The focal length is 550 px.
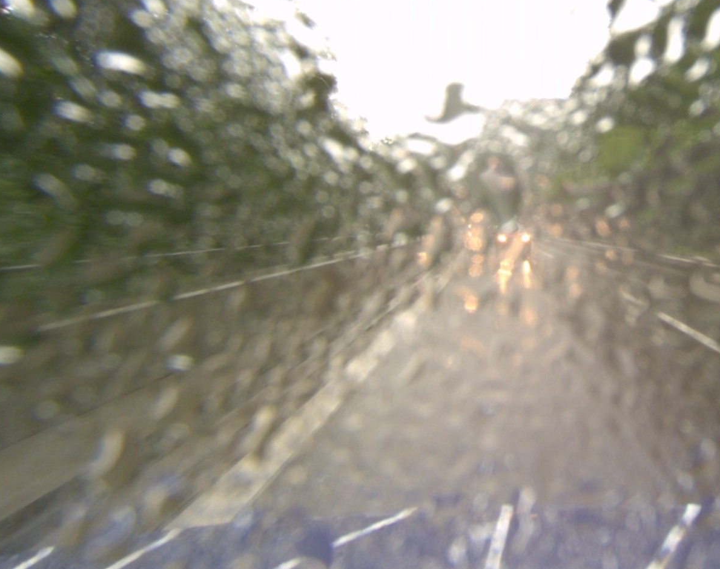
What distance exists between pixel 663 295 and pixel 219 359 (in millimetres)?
8278

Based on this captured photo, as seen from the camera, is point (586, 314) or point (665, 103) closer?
point (586, 314)

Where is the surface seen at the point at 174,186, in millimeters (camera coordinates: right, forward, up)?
(-4911, 17399, 2835)

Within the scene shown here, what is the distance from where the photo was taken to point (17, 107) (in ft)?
62.0

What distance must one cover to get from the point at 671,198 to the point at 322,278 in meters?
21.2

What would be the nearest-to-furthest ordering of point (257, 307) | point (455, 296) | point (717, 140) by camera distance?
1. point (257, 307)
2. point (455, 296)
3. point (717, 140)

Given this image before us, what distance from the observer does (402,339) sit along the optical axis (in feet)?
27.5

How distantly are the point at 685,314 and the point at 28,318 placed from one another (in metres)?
10.9

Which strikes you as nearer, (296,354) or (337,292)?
(296,354)

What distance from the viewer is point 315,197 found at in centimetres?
2577

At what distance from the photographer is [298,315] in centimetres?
905

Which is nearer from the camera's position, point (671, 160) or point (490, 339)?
point (490, 339)

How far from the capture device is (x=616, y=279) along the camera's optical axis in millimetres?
13296

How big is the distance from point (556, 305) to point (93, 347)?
6.75m

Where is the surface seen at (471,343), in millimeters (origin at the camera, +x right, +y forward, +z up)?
(1580, 7576, -824)

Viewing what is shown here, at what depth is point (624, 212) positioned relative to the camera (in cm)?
3163

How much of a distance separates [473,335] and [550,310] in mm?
1953

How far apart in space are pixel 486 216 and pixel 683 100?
64671 mm

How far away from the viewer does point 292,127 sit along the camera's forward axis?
110 ft

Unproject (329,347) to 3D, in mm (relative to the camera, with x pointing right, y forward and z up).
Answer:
(-299, 7914, -830)

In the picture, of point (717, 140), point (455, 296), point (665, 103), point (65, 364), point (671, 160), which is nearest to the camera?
point (65, 364)

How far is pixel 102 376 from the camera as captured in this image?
16.7 ft

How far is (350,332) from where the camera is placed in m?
8.94
